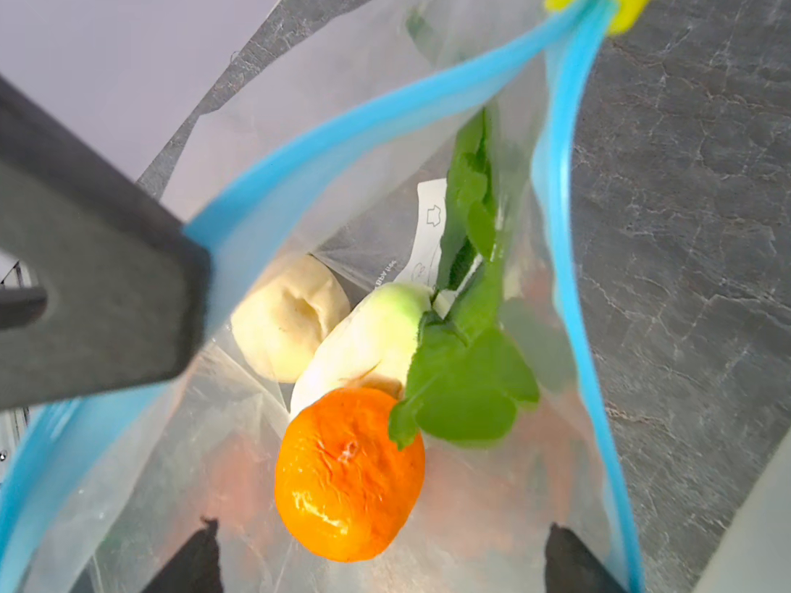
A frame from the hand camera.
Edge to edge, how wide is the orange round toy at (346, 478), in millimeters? 56 mm or so.
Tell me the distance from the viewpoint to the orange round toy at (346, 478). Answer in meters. It's 0.179 m away.
